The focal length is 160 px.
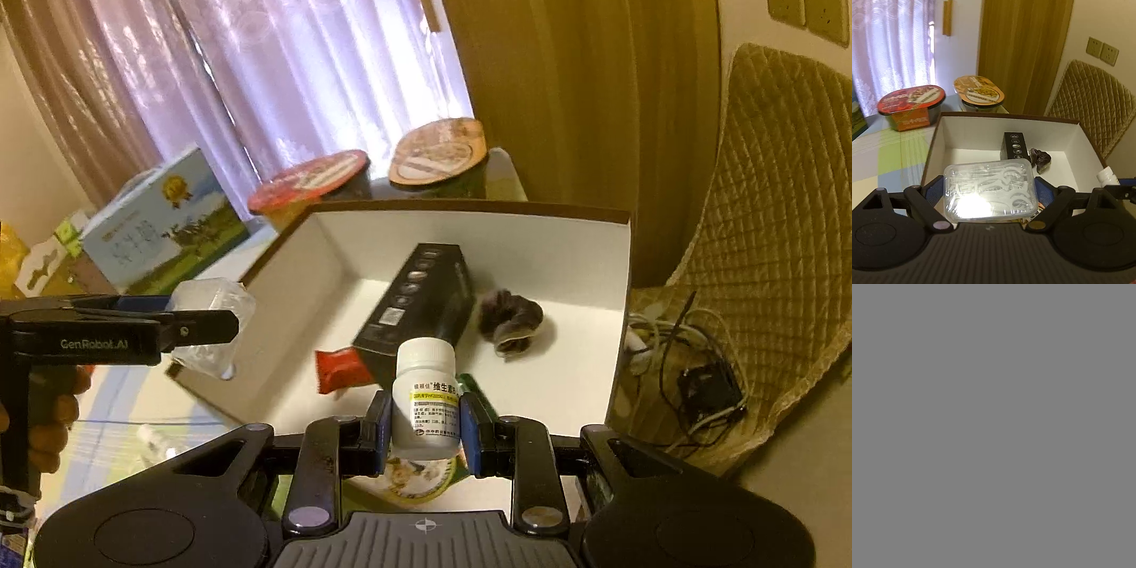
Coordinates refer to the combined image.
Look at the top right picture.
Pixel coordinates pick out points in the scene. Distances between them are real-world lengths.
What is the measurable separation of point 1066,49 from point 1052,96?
0.299 meters

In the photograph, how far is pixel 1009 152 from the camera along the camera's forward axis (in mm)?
317

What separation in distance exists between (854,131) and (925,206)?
49.6 cm

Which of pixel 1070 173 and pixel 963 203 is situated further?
pixel 1070 173

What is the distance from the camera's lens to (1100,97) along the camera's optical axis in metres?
0.593

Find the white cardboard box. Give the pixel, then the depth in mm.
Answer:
(1036, 130), 380 mm

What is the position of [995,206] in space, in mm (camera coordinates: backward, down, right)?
(-123, 51, 1)

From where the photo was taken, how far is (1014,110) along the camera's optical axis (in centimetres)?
84.6

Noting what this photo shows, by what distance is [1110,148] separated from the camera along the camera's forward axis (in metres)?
0.587

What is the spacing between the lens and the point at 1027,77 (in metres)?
0.738

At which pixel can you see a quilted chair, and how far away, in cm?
(1090, 102), 64.2 cm

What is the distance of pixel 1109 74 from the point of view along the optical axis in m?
0.529

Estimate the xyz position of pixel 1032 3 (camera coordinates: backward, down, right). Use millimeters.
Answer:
(-464, -554, 160)

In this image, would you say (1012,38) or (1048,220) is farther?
(1012,38)

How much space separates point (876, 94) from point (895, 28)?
0.569 meters

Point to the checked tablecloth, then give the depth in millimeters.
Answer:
(872,157), 348 millimeters

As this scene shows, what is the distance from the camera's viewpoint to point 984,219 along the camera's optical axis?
0.117 m

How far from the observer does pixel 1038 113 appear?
989mm

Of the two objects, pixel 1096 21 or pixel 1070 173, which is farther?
pixel 1096 21

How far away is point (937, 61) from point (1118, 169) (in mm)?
1400
